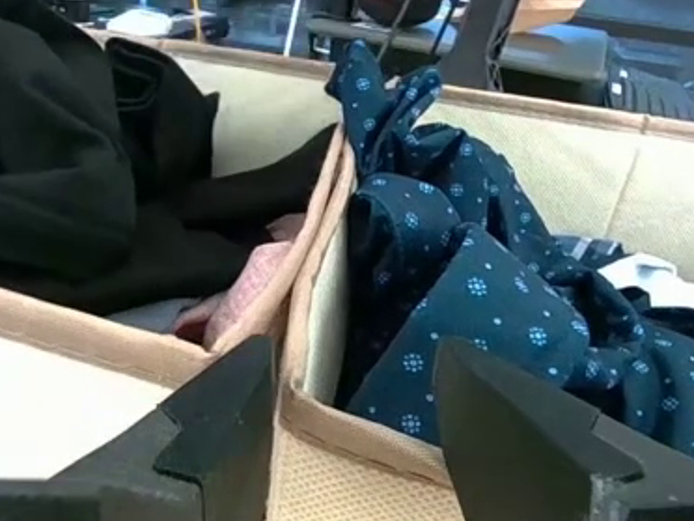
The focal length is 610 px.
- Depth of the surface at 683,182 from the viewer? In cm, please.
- 36.8cm, roughly.
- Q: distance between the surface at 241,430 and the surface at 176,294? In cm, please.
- Around 17.2cm.
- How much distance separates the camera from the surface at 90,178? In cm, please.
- Somewhere near 20.7cm.
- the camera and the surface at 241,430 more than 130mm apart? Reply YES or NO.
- NO.
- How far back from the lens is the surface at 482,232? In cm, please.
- 17.9cm.
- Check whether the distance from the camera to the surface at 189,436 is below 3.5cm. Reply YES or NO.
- NO.
